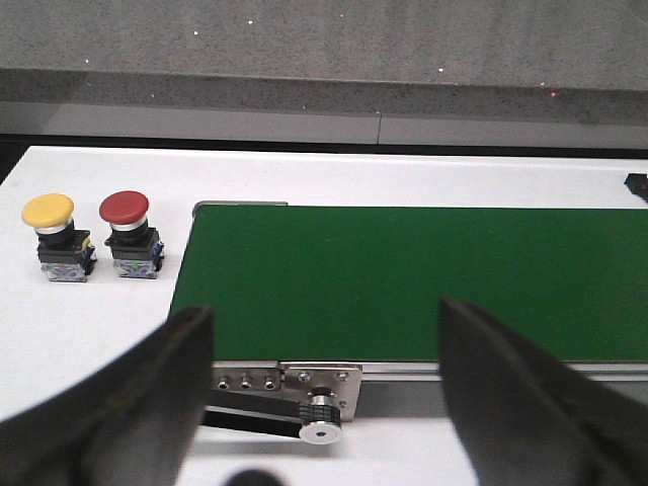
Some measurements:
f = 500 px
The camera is 34.1 centimetres above the table.
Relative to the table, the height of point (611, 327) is 6.5 centimetres.
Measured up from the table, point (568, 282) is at 6.5 centimetres.
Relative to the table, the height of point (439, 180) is 0.0 centimetres.
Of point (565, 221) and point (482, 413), point (565, 221) is lower.
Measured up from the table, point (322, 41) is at 9.6 centimetres.
